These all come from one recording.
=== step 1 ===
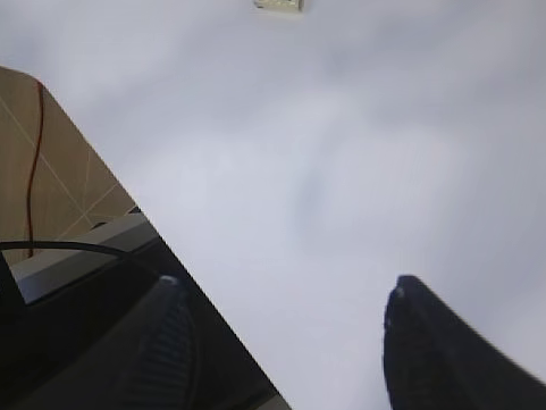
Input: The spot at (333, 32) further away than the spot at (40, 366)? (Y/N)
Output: N.
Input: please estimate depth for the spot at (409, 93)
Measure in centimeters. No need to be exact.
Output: Its depth is about 36 cm.
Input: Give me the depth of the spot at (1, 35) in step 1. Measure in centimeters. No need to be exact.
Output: About 44 cm from the camera.
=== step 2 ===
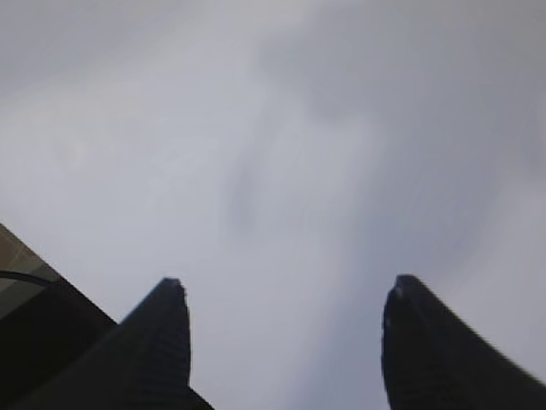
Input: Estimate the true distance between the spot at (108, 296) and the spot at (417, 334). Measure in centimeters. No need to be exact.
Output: They're about 30 cm apart.
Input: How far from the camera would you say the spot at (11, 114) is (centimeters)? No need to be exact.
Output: About 37 cm from the camera.
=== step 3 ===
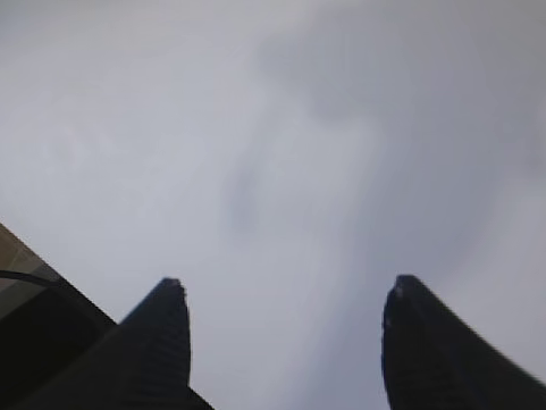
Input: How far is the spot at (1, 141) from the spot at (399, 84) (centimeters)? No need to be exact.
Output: Roughly 26 cm in a straight line.
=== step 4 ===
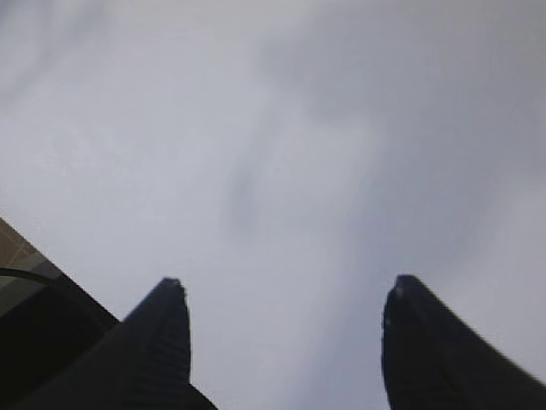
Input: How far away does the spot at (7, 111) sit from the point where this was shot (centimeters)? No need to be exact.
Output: Depth: 37 cm.
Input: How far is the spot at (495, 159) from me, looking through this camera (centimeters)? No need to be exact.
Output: It's roughly 31 cm from the lens.
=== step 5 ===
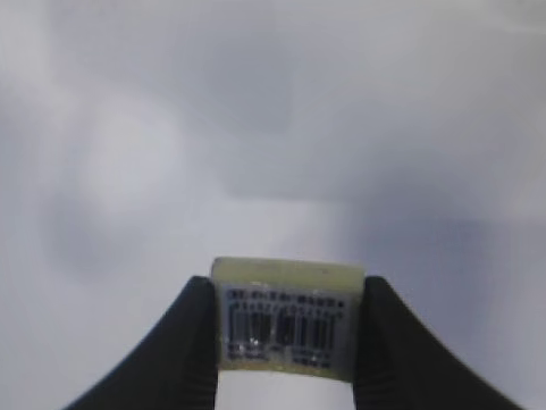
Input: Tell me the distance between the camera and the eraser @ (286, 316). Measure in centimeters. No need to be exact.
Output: The eraser @ (286, 316) sits about 11 cm away.
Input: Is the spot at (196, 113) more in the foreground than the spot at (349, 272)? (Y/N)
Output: N.
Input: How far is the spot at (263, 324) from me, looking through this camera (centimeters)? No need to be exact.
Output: The depth is 11 cm.
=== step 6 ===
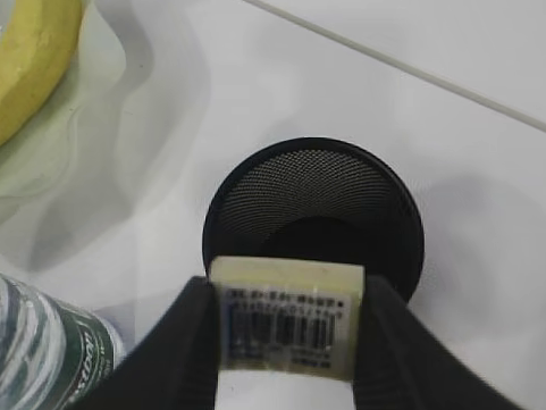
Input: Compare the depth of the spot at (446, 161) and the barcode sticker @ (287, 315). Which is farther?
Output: Probably the spot at (446, 161).
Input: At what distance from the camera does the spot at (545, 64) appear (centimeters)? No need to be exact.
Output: Its depth is about 34 cm.
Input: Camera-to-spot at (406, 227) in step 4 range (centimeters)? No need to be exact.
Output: It's 32 cm away.
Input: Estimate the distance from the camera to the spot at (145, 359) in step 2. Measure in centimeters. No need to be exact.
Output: Depth: 9 cm.
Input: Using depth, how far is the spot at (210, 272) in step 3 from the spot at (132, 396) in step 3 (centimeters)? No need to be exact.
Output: Around 26 cm.
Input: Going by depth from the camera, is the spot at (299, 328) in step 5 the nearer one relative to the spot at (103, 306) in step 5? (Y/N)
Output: Y.
